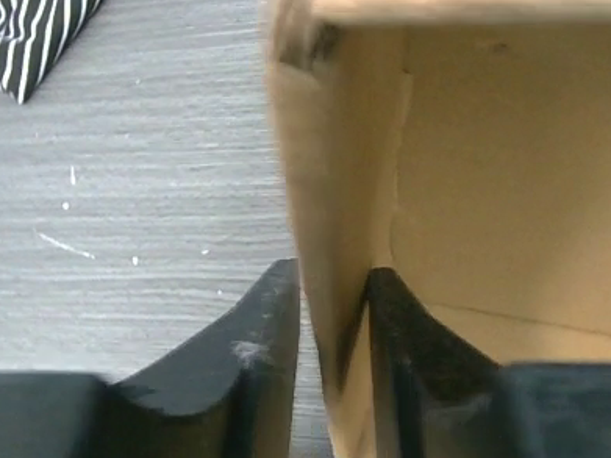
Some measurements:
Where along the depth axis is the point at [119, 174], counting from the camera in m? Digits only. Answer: 0.325
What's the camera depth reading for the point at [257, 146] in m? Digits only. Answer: 0.310
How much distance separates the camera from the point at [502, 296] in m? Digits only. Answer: 0.234
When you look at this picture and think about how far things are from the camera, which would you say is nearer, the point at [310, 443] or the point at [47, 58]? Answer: point at [310, 443]
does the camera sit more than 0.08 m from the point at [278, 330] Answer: Yes
